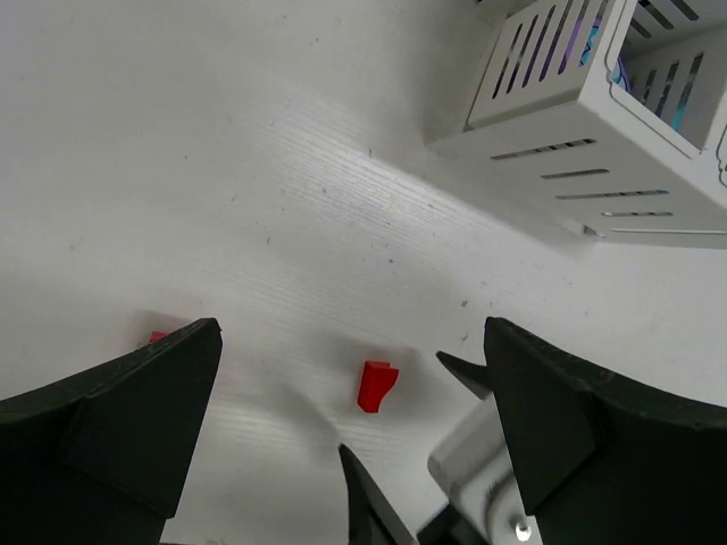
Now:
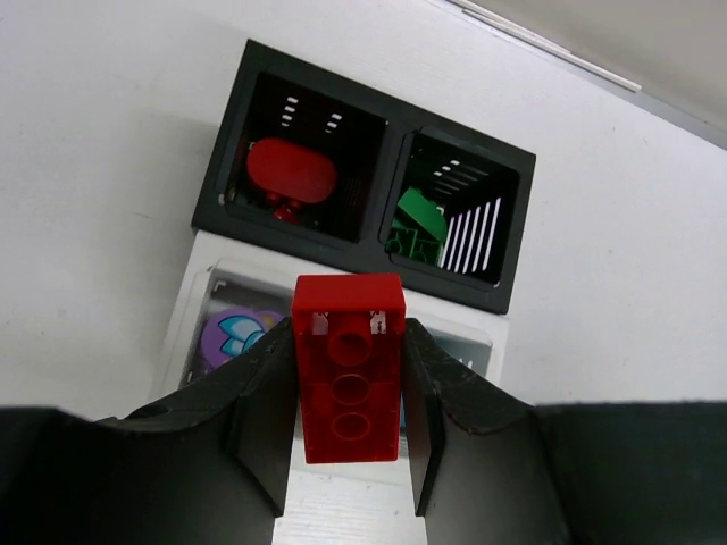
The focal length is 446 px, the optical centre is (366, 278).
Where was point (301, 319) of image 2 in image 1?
moved
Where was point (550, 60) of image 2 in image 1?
out of view
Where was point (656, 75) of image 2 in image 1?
out of view
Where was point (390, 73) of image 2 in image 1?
out of view
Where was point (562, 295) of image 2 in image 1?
out of view
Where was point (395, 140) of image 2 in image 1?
out of view
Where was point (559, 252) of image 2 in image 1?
out of view
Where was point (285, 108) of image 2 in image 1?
out of view
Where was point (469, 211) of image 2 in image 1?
out of view
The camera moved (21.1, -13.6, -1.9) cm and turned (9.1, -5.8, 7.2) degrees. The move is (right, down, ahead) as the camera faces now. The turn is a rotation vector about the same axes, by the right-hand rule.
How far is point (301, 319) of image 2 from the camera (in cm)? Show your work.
In image 1: it moved, so can't triangulate
Estimated depth ~ 12.6 cm
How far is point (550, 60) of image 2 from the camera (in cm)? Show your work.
In image 1: out of view, so can't triangulate
Estimated depth ~ 46.3 cm
